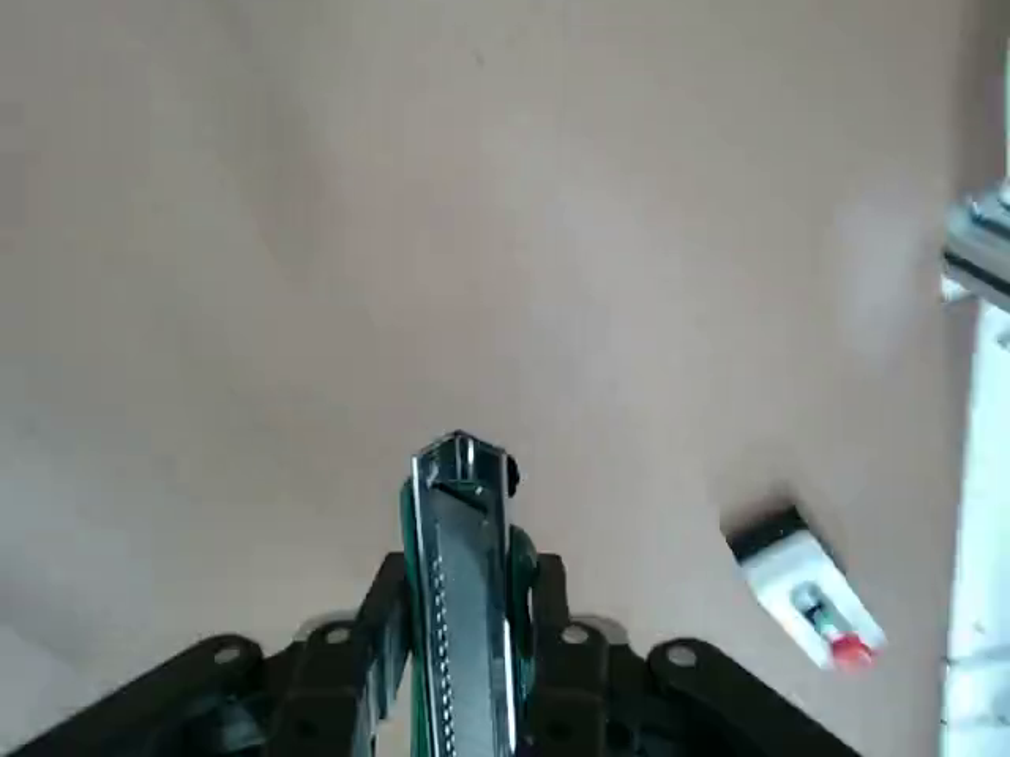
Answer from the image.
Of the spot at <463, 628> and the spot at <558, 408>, the spot at <463, 628> is higher.
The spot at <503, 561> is 28.5 cm above the table.
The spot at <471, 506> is 27.7 cm above the table.
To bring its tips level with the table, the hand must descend 27.7 cm.
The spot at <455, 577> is 28.5 cm above the table.
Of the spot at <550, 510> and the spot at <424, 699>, the spot at <424, 699> is higher.
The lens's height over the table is 37.8 cm.
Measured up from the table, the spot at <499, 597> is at 28.9 cm.
